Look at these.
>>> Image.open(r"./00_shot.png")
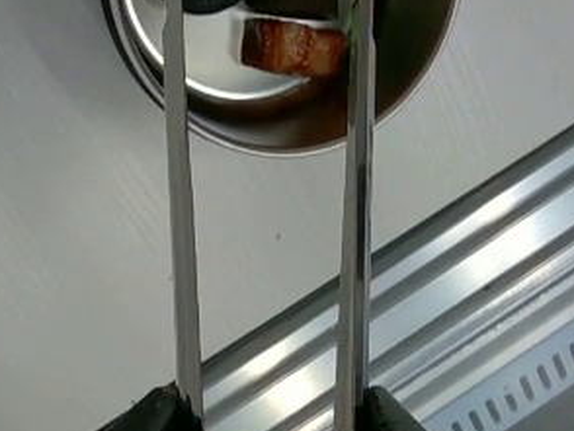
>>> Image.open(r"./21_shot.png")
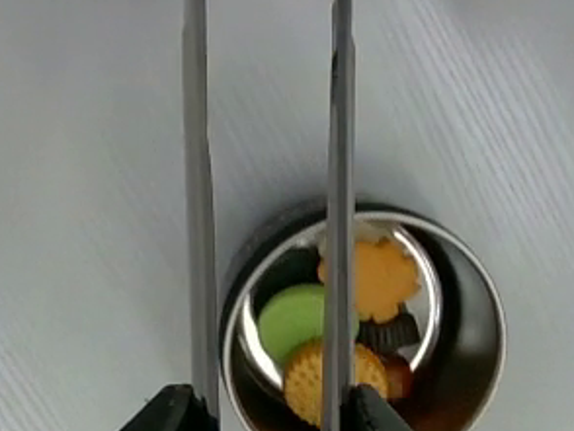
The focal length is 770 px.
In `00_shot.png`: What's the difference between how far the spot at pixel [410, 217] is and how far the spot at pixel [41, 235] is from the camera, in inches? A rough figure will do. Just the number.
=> 2
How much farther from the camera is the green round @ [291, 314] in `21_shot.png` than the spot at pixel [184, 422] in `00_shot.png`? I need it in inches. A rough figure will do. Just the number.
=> 8
